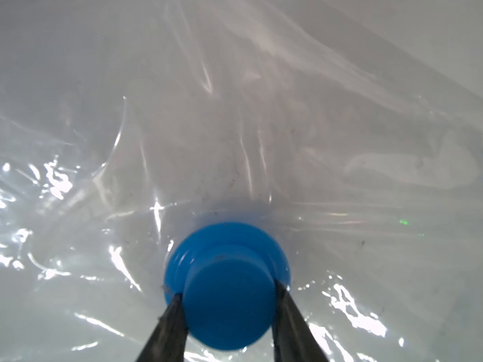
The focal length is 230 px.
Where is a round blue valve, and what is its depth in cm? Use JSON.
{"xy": [237, 311], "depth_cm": 8.3}
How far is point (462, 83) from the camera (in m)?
0.116
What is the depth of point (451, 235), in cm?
11.5
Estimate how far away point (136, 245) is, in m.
0.111
